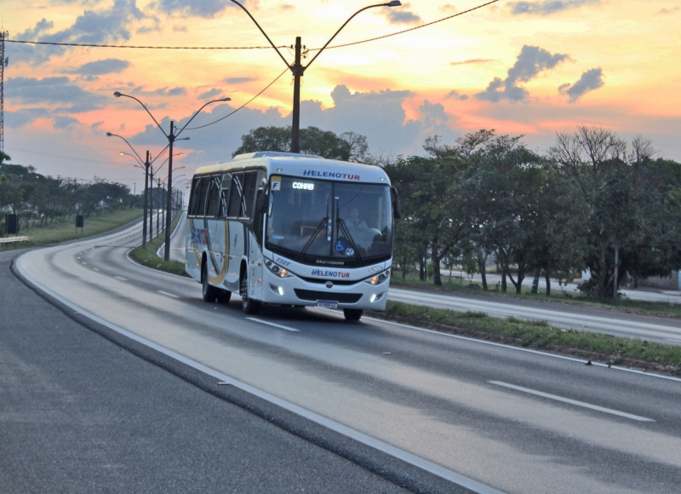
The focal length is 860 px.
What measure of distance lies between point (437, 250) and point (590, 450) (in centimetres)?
4377

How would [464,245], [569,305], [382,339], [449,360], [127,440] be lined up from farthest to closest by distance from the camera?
1. [464,245]
2. [569,305]
3. [382,339]
4. [449,360]
5. [127,440]

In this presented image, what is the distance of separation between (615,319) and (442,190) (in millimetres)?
30214

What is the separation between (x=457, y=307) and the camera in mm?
24188

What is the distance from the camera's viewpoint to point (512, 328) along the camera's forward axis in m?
15.8

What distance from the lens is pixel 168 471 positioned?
5.92m

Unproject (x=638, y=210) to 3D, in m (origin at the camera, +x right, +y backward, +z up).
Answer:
(14.34, -41.25, 1.74)

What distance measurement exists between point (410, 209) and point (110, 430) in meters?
46.3

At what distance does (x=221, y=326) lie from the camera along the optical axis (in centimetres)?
1602

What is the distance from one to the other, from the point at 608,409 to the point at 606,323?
13.3 m

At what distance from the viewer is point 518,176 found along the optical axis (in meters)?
46.8

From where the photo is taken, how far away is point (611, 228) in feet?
135

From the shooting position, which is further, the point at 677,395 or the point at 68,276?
the point at 68,276

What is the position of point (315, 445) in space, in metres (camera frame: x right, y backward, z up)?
(-0.20, -6.84, -1.58)

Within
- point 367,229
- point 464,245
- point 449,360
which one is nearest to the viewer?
point 449,360

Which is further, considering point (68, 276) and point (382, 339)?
point (68, 276)

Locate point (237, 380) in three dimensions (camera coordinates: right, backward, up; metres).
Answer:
(-1.17, -9.80, -1.52)

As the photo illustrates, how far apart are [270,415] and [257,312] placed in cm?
1117

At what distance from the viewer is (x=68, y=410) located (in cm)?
789

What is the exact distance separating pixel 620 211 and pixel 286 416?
35.7m

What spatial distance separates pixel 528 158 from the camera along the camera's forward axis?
5050 centimetres

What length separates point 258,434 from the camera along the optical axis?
23.4 ft

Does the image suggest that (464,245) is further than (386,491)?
Yes
